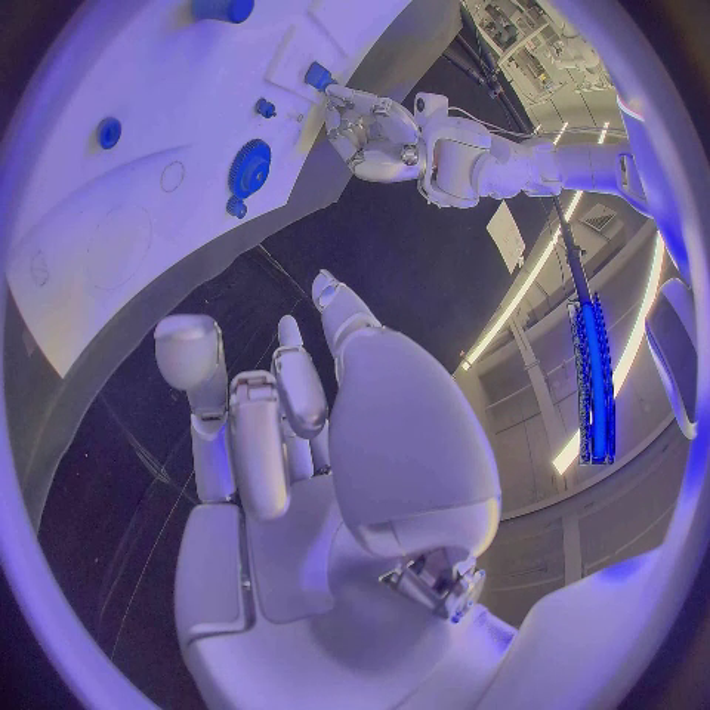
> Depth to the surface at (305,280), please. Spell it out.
one hundred one centimetres
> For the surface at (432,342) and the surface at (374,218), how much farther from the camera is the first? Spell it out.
twenty-one centimetres
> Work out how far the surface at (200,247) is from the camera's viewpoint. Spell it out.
nineteen centimetres
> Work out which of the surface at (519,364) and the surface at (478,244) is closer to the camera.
the surface at (478,244)
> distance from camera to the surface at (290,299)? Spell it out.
ninety-seven centimetres
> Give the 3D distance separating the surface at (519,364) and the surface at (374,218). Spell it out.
two hundred sixty-one centimetres
